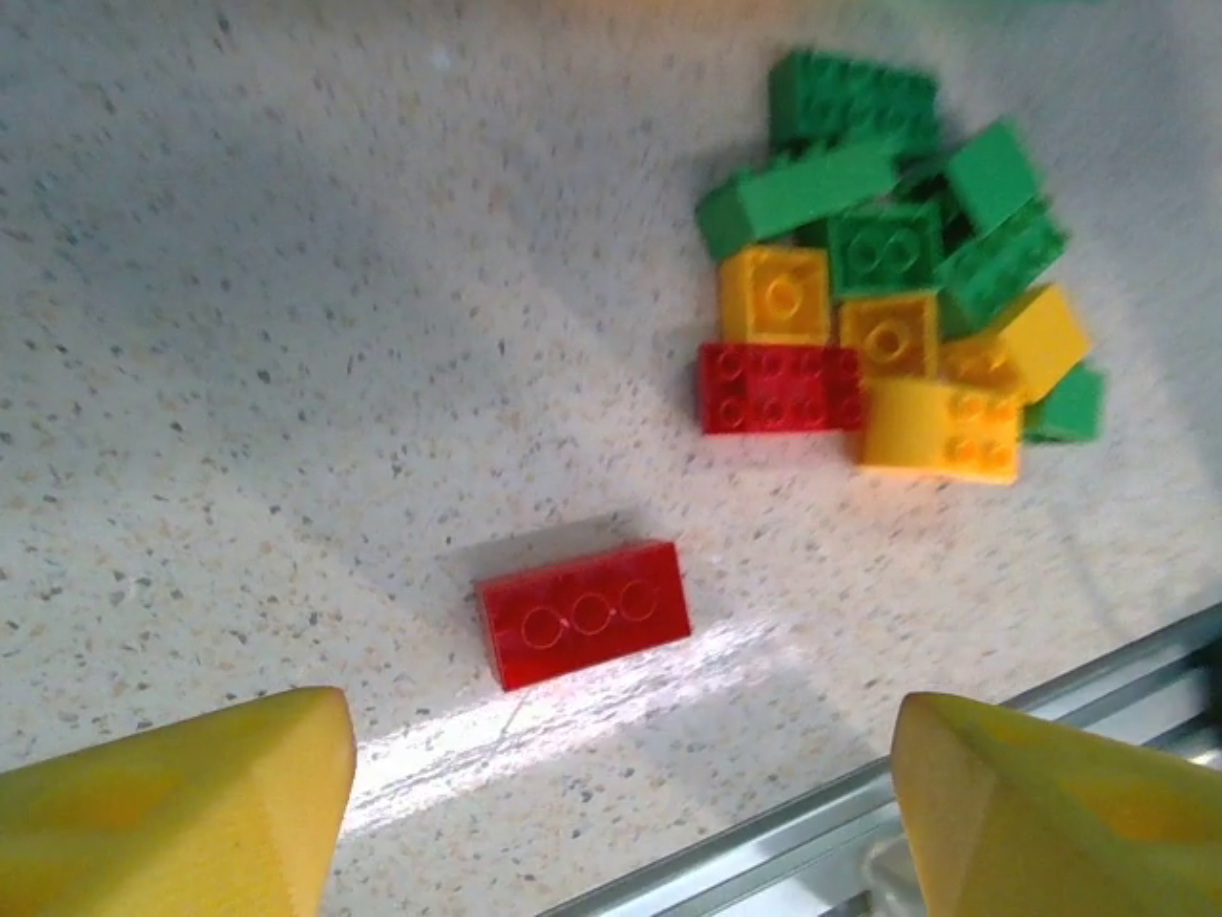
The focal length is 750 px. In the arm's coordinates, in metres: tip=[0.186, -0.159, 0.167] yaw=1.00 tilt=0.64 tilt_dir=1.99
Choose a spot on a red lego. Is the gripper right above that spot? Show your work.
Red lego: at (558, 619)
Going straight down, the gripper lands at: (440, 587)
Gap right in the image ≈ 0.032 m
Gap up in the image ≈ -0.009 m
Image right, in the arm's axes = (cos(yaw), sin(yaw)) = (cos(1.00), sin(1.00)) = (0.540, 0.841)
Image up, in the arm's axes = (-sin(yaw), cos(yaw)) = (-0.841, 0.540)
Move = gap right * image right + gap up * image up = 0.032 * (0.540, 0.841) + (-0.009) * (-0.841, 0.540) = (0.025, 0.022) m
Goal = tip + move = (0.186, -0.159) + (0.025, 0.022) = (0.211, -0.137) m
Length of the move = sqrt(0.025^2 + 0.022^2) = 0.033 m
Lined up (within 0.02 m)? 0.033 >= 0.02, so no
